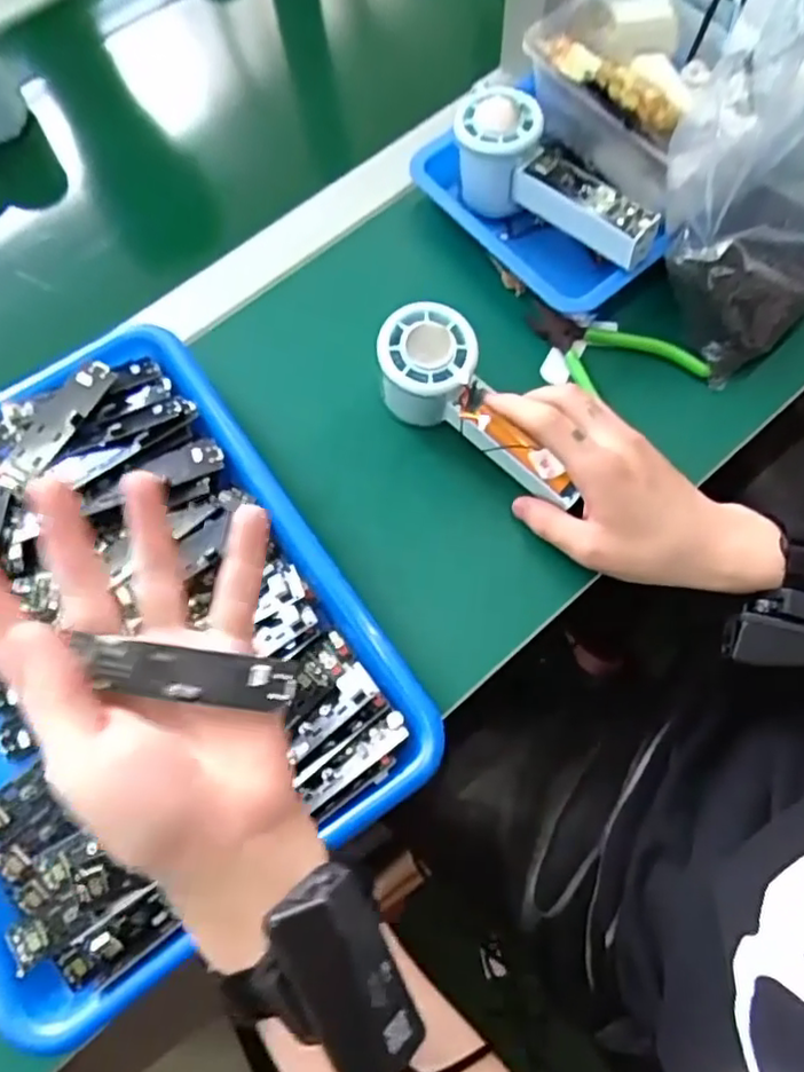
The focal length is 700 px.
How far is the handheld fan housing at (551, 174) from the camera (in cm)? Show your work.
Edges: (459, 108), (632, 269)
Real size ≈ 15.8 cm
Size in the image = √((632 − 459)² + (269 − 108)²) = 236 px
Distance = focal length × real size / size in the image = 700 × 15.8 / 236 = 46.9 cm
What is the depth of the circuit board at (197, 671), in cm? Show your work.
Edges: (76, 655), (296, 687)
Real size ≈ 8.7 cm
Size in the image = √((296 − 76)² + (687 − 655)²) = 222 px
Distance = focal length × real size / size in the image = 700 × 8.7 / 222 = 27.4 cm
